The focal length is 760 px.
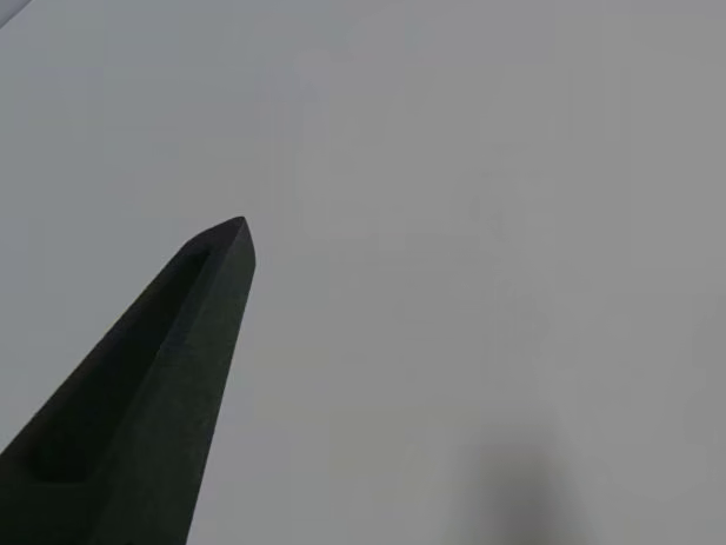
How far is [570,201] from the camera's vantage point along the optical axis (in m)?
0.28

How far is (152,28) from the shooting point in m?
0.44

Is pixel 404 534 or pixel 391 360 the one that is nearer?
pixel 404 534

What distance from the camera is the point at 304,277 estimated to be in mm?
271

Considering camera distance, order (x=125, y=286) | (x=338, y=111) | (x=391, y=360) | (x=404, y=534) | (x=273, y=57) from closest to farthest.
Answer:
(x=404, y=534), (x=391, y=360), (x=125, y=286), (x=338, y=111), (x=273, y=57)

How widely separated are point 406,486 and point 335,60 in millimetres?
253

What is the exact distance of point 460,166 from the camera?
31.0cm

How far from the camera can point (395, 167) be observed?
31.5 centimetres

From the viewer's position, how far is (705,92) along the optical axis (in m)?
0.34

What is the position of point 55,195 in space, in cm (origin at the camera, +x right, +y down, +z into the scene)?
(-12.2, -3.1, 32.6)

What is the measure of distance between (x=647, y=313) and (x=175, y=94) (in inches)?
9.91

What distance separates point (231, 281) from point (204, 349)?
0.01 meters

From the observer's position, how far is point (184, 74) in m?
0.40

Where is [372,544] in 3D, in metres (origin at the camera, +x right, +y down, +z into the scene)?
(0.003, 0.069, 0.194)

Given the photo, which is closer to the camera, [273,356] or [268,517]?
[268,517]

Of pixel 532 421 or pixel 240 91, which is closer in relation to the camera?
pixel 532 421

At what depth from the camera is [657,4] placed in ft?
1.37

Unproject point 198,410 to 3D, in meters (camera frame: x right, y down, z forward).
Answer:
(-0.020, 0.017, 0.100)

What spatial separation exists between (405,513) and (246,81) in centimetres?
25.2

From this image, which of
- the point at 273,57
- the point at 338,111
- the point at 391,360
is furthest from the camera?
the point at 273,57

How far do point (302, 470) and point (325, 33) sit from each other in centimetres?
27.7

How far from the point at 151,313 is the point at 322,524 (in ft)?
0.38

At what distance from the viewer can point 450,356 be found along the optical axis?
236mm
